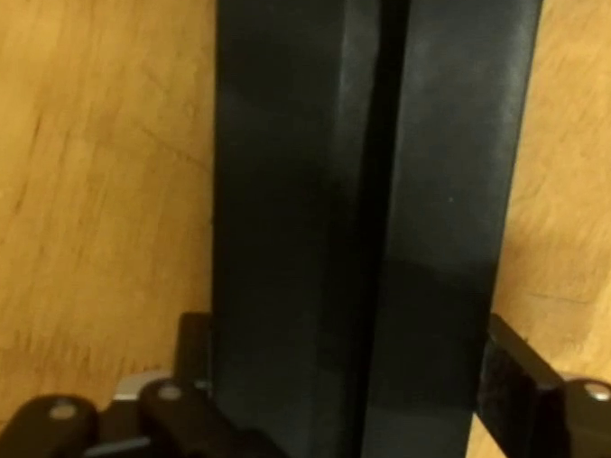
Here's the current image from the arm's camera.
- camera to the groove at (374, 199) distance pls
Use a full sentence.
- From the viewpoint of this photo, the groove at (374, 199) is 15.3 cm away.
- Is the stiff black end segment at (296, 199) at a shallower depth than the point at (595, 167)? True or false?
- true
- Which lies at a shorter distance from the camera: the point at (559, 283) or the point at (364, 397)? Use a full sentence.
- In the comparison between the point at (559, 283) and the point at (364, 397), the closer to the camera is the point at (364, 397).
